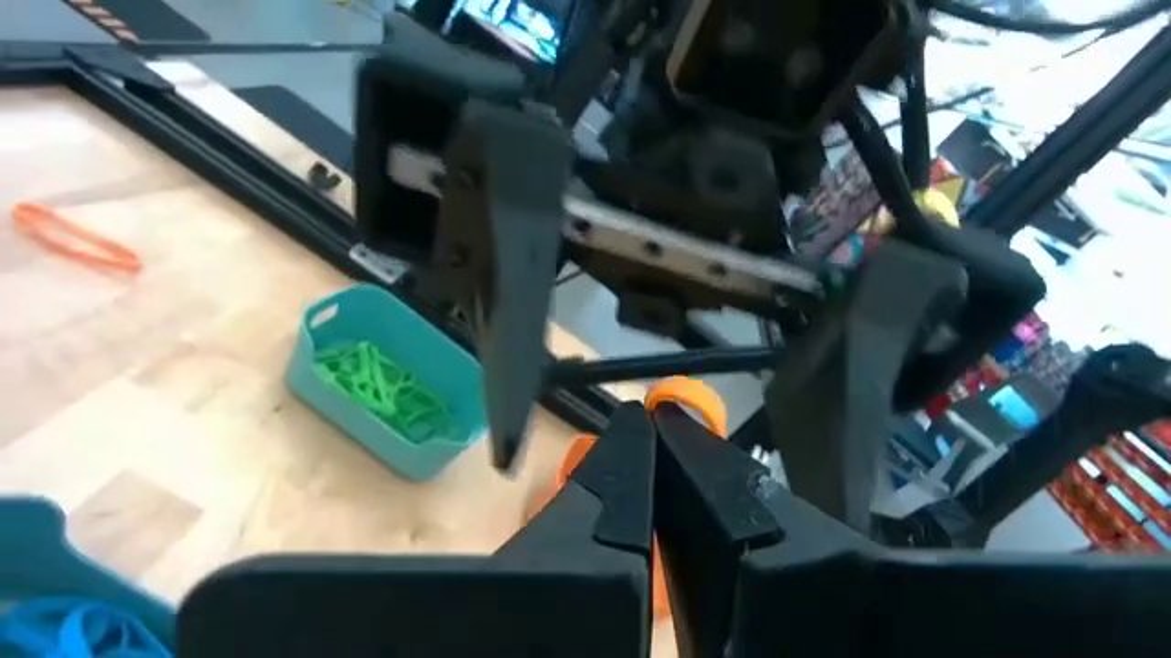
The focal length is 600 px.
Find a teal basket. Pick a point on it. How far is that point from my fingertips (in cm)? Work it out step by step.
Where the fingertips would meet: at (645, 438), depth ≈ 11.0 cm
Teal basket: at (363, 313), depth ≈ 48.2 cm
Ahead = object depth − fingertip depth = 48.2 − 11.0 = 37.2 cm
Right of the fingertips ≈ -19.5 cm
Down from the fingertips ≈ -3.6 cm
Straight-line distance = √(ahead² + right² + down²) = √(37.2² + (-19.5)² + (-3.6)²) = 42.2 cm
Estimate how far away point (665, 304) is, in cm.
18.9
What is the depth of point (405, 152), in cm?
15.6
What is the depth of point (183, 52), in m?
2.482
